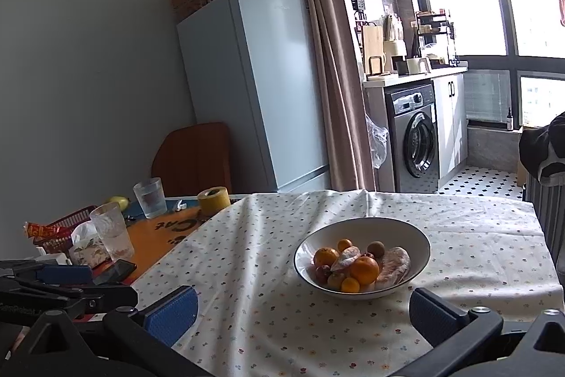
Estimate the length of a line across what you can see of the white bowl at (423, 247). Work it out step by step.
Actual size ≈ 20.7 cm
Opposite edges: (293, 261), (430, 255)
Size in pixels = √((430 − 293)² + (261 − 255)²) = 137 px
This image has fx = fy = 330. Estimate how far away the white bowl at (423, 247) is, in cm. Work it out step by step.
Distance = focal length × actual size ÷ size in pixels = 330 × 20.7 ÷ 137 = 49.9 cm
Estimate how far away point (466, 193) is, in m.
2.292
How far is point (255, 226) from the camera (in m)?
0.699
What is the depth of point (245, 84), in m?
1.233
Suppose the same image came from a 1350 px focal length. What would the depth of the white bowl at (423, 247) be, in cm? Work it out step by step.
Distance = focal length × actual size ÷ size in pixels = 1350 × 20.7 ÷ 137 = 204.0 cm
